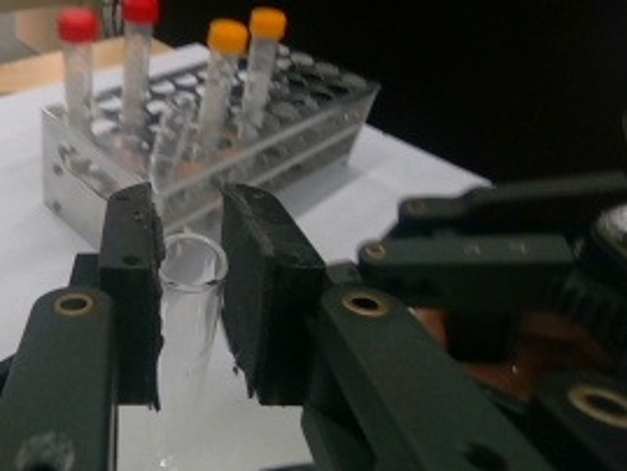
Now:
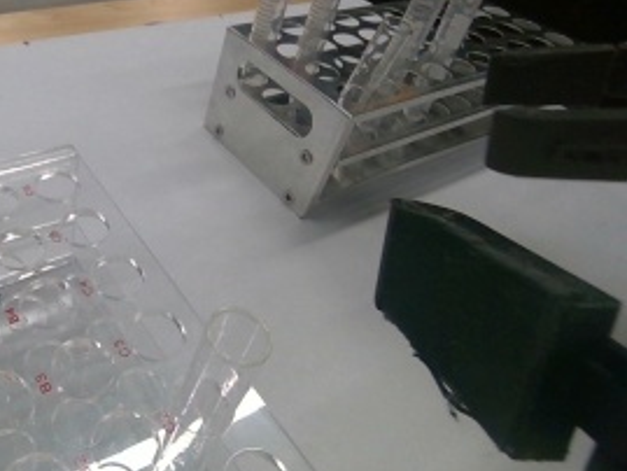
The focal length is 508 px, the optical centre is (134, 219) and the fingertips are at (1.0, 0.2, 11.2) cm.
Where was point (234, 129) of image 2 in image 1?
[68, 205]
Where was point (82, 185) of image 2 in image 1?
out of view
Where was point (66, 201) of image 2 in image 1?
out of view
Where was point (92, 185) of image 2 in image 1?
out of view
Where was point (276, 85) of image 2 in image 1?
[93, 162]
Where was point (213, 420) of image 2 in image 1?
out of view
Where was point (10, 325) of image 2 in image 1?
out of view
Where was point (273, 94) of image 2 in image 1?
[96, 169]
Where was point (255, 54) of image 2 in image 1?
[69, 135]
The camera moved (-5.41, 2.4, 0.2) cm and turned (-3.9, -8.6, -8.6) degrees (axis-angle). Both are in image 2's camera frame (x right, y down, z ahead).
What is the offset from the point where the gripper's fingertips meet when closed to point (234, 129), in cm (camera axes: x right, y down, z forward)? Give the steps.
Same point in image 1: (68, 205)
Lens distortion: small
With the camera's turn undone = (68, 205) rotated by (3.9, 8.6, 8.6) degrees = (150, 167)
Parallax in x = 150 − 234 = -84 px
Pixels from centre = 150 − 134 = 16 px
Depth = (focal length × move right − pixels from centre × move ahead) ÷ parallax = (508 × (-5.41) − 16 × 0.2) ÷ (-84) = (-2748.28 − 3.2) ÷ (-84) = -2751.48 ÷ (-84) = 32.8 cm
Right of the camera = (x − centre x) × depth ÷ focal length = (234 − 134) × 32.8 ÷ 508 = 6.5 cm
Down from the camera = (y − centre y) × depth ÷ focal length = (129 − 219) × 32.8 ÷ 508 = -5.8 cm
From the fingertips = (right, down, depth) − fingertips = (6.5, -5.8, 32.8) − (1.0, 0.2, 11.2) = (5.5, -6.0, 21.6) cm
Would the fingertips close on that exact spot? no
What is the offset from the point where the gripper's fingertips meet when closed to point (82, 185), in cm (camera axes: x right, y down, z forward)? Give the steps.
Same point in image 1: out of view, so can't triangulate
Estimated depth ≈ 19.4 cm
Right of the camera = (x − centre x) × depth ÷ focal length = (82 − 134) × 19.4 ÷ 508 = -2.0 cm
Down from the camera = (y − centre y) × depth ÷ focal length = (185 − 219) × 19.4 ÷ 508 = -1.3 cm
From the fingertips = (right, down, depth) − fingertips = (-2.0, -1.3, 19.4) − (1.0, 0.2, 11.2) = (-3.0, -1.5, 8.2) cm
Would the fingertips close on that exact spot? no
